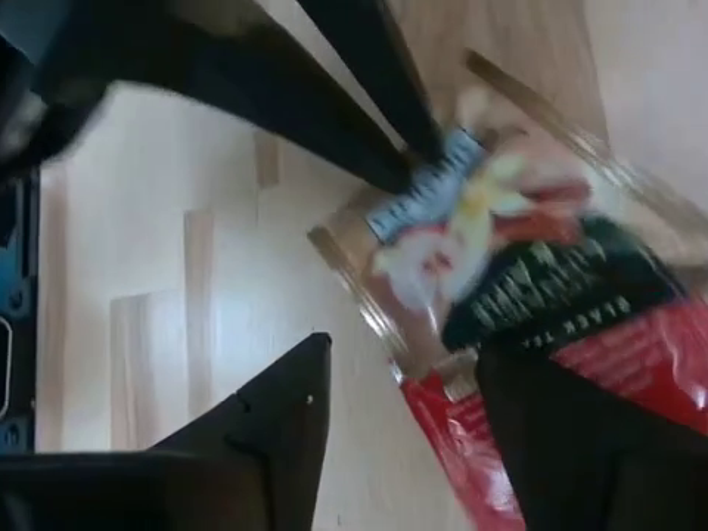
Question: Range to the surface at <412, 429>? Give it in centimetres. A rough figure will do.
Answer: 12 centimetres

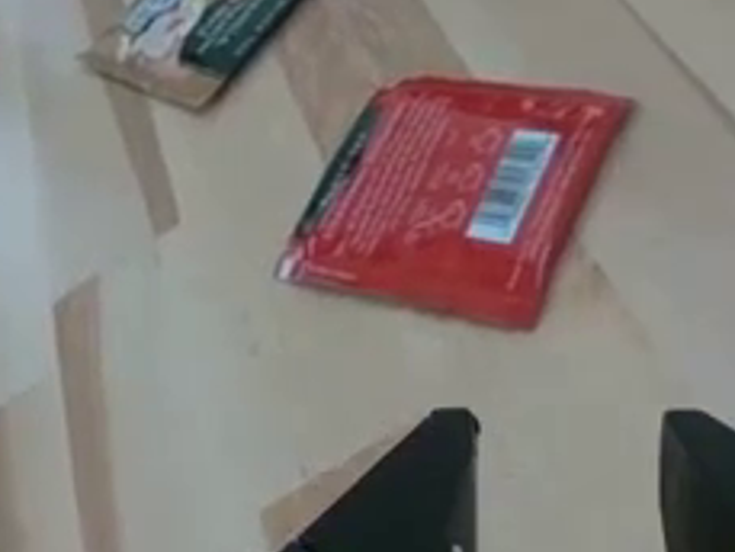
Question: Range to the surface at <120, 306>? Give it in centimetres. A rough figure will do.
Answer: 29 centimetres

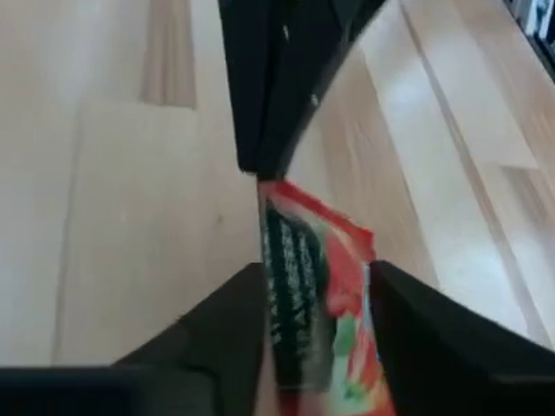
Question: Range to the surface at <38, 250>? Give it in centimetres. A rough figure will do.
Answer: 13 centimetres

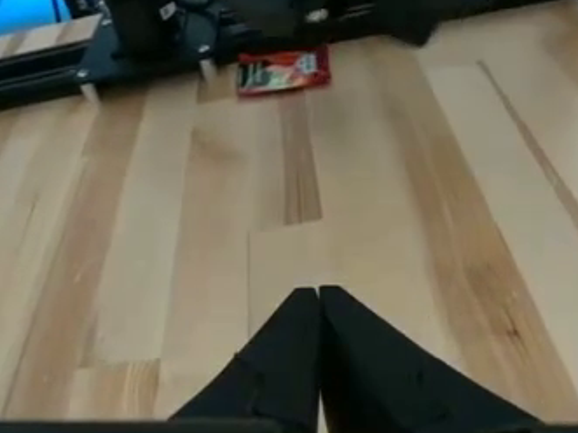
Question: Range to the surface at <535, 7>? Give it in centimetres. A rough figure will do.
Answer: 47 centimetres

